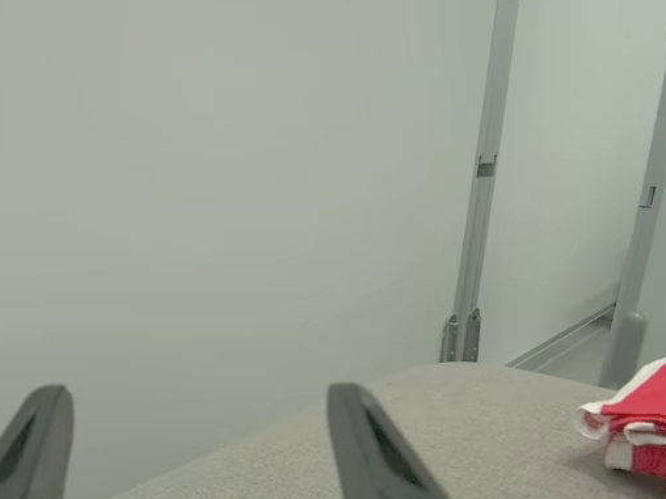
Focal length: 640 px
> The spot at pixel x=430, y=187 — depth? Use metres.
1.08m.
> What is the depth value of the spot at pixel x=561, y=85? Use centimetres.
132cm.
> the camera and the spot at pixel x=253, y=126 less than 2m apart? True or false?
True.
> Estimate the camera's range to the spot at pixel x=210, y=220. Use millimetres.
719mm.
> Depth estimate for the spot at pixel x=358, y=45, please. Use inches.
34in.
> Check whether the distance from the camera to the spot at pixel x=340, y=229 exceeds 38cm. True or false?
True.
